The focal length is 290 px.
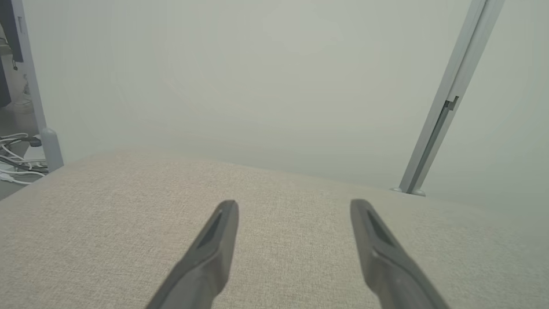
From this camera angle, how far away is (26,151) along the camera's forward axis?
4.256 feet

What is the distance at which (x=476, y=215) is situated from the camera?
1.362ft

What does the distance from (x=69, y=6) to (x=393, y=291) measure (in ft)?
2.653

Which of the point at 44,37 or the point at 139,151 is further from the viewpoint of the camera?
the point at 44,37

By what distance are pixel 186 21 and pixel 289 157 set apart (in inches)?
15.21

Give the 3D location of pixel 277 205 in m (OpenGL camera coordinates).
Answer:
(0.004, -0.067, -0.367)

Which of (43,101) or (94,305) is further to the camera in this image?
(43,101)

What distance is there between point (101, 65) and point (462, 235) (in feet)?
2.588

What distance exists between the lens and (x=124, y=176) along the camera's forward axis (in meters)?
0.404

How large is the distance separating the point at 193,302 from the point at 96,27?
2.473 feet

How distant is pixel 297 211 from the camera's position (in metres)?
0.358

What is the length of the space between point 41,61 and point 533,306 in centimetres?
98.0

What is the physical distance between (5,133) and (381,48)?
70.26 inches

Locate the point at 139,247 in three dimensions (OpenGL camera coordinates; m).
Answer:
(-0.128, -0.089, -0.276)

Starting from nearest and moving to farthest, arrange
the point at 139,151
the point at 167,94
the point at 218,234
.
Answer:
the point at 218,234, the point at 139,151, the point at 167,94

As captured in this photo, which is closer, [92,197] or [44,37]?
[92,197]

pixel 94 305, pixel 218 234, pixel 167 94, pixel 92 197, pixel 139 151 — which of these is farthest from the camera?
pixel 167 94

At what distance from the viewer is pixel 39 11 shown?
0.644m

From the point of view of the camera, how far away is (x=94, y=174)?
0.405m

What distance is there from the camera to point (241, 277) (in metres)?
0.251

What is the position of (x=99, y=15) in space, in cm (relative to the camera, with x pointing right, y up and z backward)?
(-37.0, 29.3, -63.9)

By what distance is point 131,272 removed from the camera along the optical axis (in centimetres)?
24.9

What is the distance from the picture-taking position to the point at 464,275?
279mm
